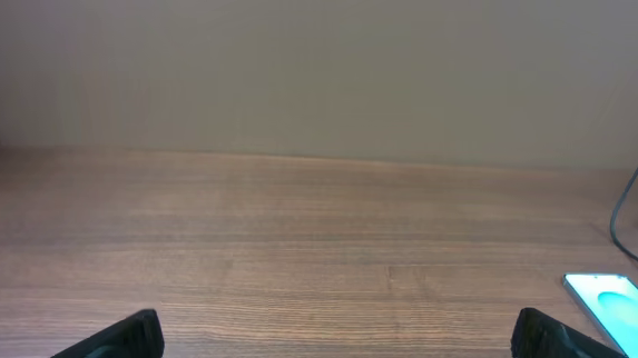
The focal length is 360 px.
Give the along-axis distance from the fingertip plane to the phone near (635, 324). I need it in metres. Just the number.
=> 0.173
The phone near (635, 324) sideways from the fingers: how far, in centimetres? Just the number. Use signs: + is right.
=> +26.9
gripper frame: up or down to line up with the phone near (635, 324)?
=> down
